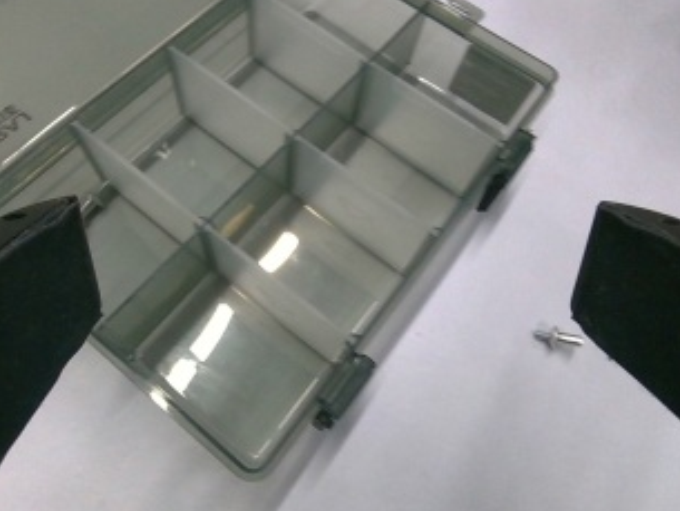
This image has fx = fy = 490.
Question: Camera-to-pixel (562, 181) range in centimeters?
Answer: 24.1

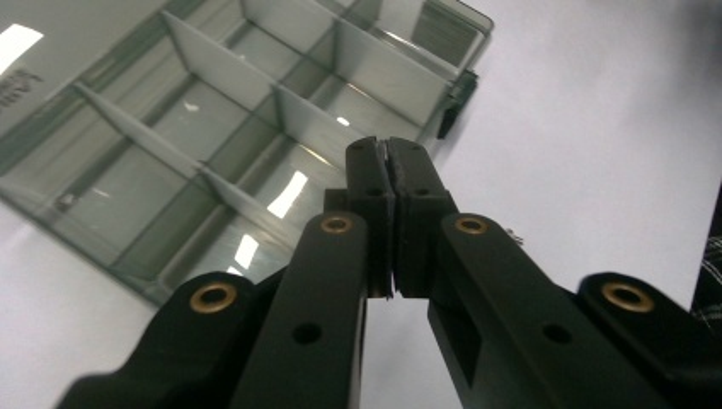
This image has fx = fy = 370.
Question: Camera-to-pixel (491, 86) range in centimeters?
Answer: 22.9

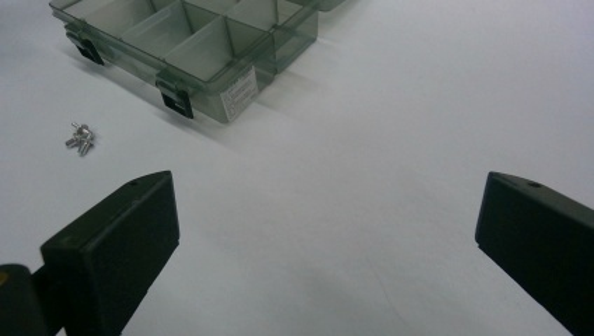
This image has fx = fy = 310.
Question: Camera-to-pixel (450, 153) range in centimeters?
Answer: 20.2

